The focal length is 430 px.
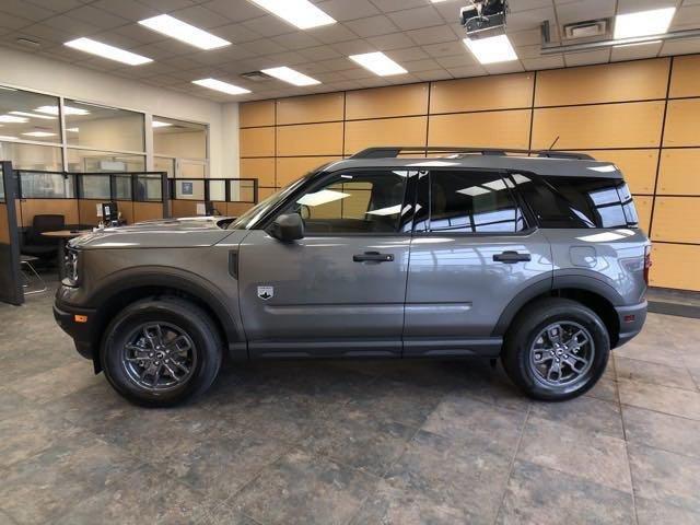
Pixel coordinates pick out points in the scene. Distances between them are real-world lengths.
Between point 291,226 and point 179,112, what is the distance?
8773 mm

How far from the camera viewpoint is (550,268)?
8.77ft

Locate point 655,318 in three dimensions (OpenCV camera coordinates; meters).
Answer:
(3.55, 0.65, 5.05)

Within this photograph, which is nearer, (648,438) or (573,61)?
(648,438)

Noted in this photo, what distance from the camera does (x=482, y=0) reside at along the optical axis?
4.24 metres

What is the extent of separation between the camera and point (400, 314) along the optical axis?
262 centimetres

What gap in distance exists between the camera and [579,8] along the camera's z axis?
15.9ft

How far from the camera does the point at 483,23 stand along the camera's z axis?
4.43m

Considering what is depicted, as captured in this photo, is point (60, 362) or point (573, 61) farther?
point (573, 61)

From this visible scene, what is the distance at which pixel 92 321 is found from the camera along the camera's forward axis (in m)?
2.53

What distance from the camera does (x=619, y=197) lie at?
2.78 meters

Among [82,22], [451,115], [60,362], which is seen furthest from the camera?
[451,115]

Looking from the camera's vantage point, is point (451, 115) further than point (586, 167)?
Yes

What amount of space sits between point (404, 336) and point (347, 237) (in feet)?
2.30

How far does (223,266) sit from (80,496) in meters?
1.26

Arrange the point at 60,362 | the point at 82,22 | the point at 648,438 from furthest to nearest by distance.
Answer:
the point at 82,22 → the point at 60,362 → the point at 648,438

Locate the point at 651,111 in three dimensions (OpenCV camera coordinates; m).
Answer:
(4.41, -2.22, 6.36)

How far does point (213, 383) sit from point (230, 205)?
4.53 m

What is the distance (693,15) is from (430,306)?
5113mm

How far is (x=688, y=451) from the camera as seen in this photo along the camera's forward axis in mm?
2340

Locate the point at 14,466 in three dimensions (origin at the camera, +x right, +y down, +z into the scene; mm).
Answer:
(-1586, 965, 2057)

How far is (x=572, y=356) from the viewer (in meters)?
2.84

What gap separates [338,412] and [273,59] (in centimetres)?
619
